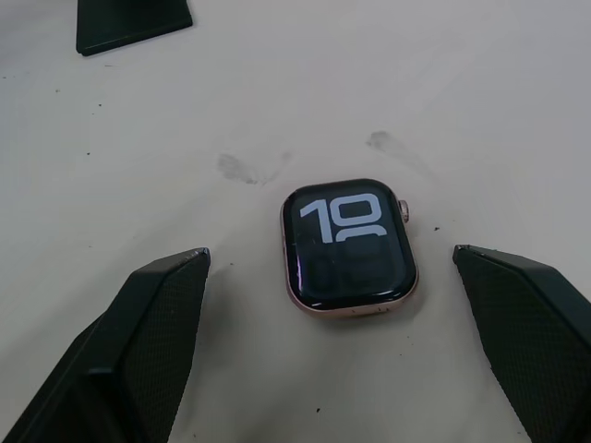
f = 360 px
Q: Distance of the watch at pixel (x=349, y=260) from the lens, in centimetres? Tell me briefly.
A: Looking through the camera, the watch at pixel (x=349, y=260) is about 9.3 centimetres away.
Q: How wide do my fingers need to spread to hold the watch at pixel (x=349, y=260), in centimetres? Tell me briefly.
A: The physical width of the watch at pixel (x=349, y=260) comes out to 3.3 centimetres.
